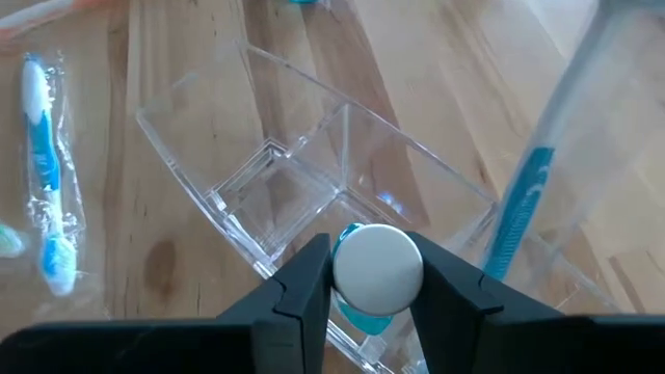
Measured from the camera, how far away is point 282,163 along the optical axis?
0.206 meters

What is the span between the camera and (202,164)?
20.6cm

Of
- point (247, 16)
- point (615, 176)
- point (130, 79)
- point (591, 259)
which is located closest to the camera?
point (591, 259)

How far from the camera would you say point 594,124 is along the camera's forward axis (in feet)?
0.707

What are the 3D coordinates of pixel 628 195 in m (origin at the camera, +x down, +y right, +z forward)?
(0.005, 0.169, 0.195)

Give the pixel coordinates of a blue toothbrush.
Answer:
(523, 213)

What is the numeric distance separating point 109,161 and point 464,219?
0.712 ft

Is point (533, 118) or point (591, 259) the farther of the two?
point (533, 118)

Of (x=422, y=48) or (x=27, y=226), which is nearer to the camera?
(x=27, y=226)

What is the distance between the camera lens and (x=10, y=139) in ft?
0.696

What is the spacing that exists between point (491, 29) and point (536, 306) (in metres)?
0.249

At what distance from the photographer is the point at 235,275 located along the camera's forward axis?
179 mm

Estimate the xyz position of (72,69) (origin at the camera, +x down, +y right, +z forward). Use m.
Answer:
(-0.083, -0.189, 0.235)

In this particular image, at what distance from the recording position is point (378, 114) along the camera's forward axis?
221 mm

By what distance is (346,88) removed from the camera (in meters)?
0.229

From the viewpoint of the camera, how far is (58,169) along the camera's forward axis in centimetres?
20.2

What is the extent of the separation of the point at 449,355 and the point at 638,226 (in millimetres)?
185
